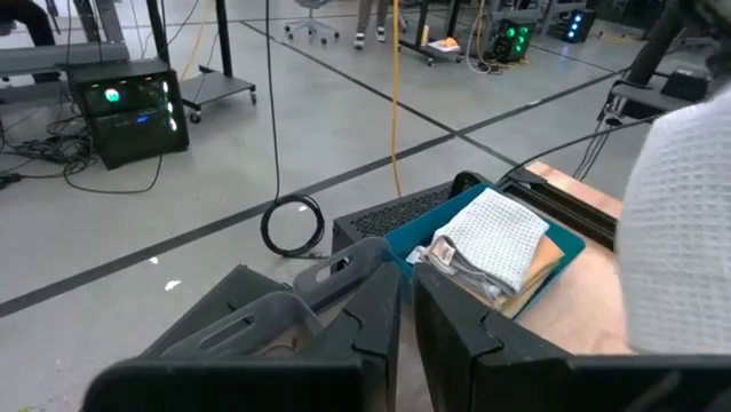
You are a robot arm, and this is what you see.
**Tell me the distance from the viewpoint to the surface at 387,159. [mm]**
That's 2441 mm.

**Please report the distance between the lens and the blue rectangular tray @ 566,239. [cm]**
It's roughly 54.7 cm from the lens.

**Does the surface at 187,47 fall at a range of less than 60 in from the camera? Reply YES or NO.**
NO

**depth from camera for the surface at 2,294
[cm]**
Roughly 136.5 cm.

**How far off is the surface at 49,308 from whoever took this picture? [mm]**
The depth is 1338 mm.

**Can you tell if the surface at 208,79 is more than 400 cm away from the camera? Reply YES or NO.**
NO

